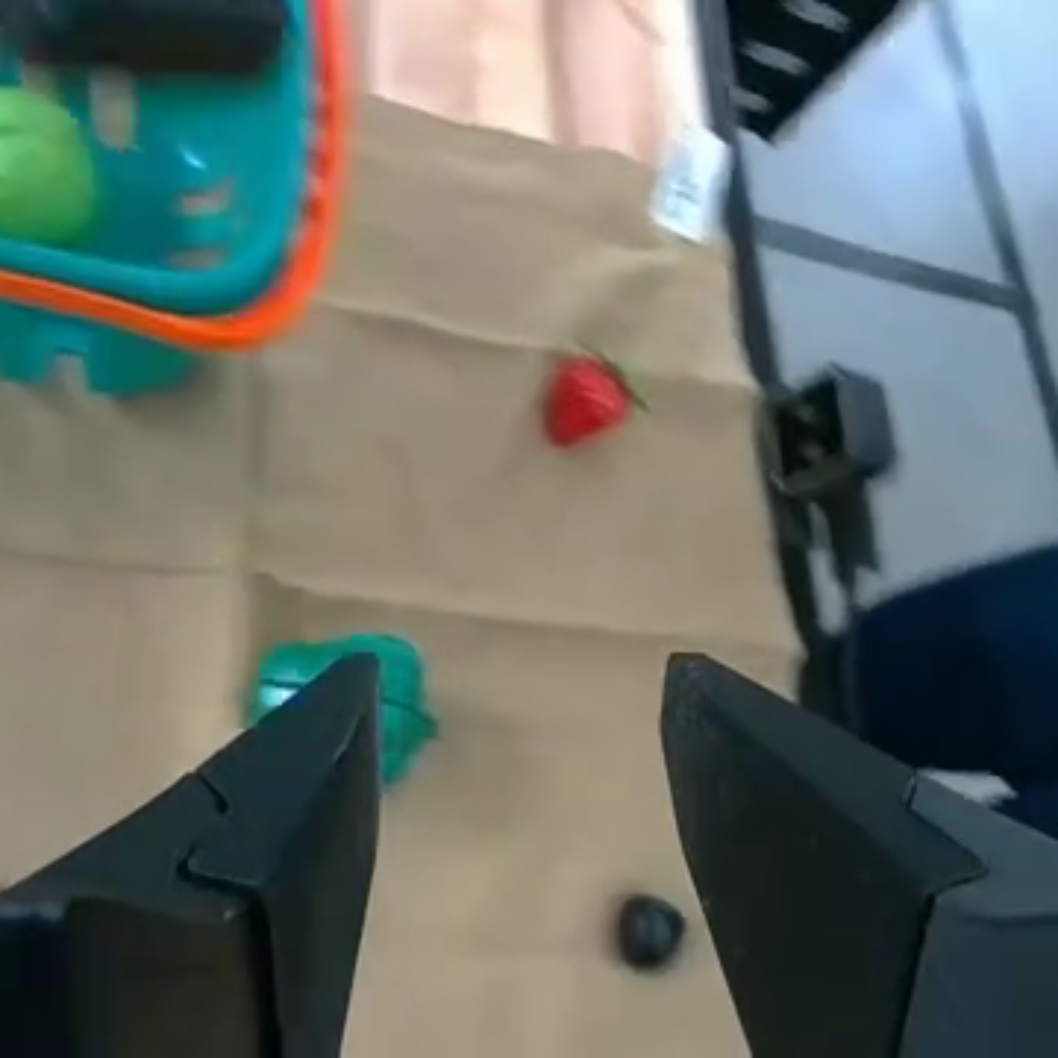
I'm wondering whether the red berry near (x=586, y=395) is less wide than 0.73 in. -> no
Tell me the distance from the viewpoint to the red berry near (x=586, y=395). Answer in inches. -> 14.8 in
